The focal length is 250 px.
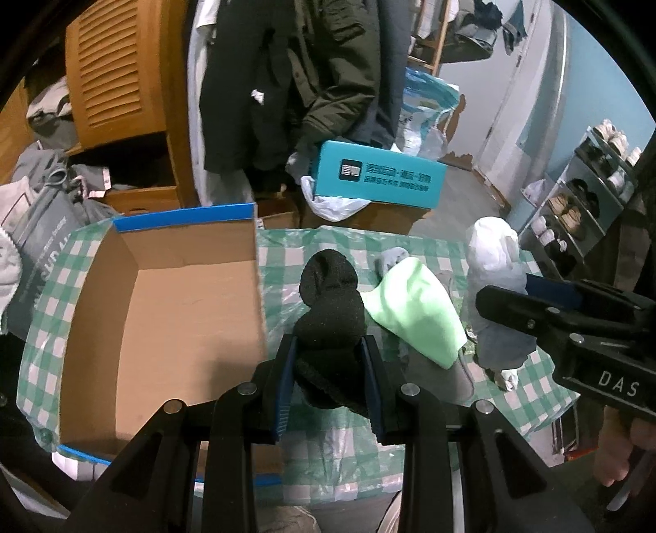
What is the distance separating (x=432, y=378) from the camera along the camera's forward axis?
287mm

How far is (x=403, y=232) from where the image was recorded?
76.6 cm

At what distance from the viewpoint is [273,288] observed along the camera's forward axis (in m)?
0.363

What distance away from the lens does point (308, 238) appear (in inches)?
16.05

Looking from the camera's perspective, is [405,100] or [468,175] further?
[468,175]

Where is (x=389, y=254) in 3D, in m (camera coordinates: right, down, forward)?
(0.096, -0.033, 0.374)

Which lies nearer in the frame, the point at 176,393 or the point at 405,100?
the point at 176,393

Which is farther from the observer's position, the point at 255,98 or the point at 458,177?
the point at 458,177

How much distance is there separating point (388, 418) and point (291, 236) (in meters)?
0.370

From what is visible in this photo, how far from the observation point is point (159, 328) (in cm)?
29.1

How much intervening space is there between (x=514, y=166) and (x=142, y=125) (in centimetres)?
205.0

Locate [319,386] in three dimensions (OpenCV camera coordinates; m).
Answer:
(-0.003, 0.050, 0.106)

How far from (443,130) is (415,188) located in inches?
7.06

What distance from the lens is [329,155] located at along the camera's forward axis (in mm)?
523

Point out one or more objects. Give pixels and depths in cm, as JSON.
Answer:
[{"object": "rolled black sock", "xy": [329, 304], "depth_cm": 12.7}, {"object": "open cardboard box", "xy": [164, 328], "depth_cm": 29.2}, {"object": "checked tablecloth", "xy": [328, 446], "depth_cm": 23.4}]

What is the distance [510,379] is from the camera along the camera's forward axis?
0.960 feet

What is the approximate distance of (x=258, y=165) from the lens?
22.86 inches

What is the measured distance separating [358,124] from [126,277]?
1.898 feet
